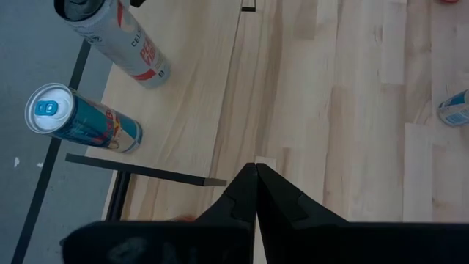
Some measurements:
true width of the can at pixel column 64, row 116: 5 centimeters.
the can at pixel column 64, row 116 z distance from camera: 22 centimeters.
